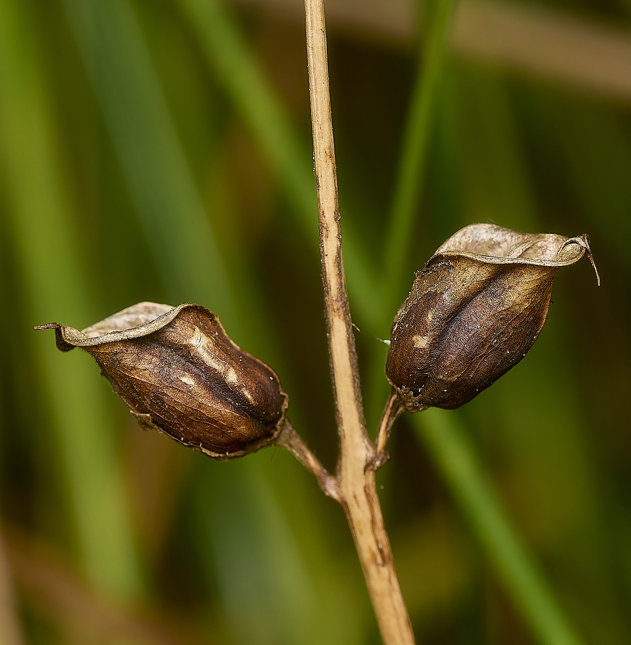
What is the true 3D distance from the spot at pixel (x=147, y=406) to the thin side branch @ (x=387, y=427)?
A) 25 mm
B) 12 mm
B
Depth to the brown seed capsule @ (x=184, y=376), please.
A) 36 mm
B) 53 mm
B
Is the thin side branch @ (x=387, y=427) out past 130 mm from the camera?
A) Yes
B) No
B
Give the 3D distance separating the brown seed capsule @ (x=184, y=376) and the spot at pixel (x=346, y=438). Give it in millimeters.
8 mm
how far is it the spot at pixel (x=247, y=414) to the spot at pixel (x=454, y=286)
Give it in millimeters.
12 mm
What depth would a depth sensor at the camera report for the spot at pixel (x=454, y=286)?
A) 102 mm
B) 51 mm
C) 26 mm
B
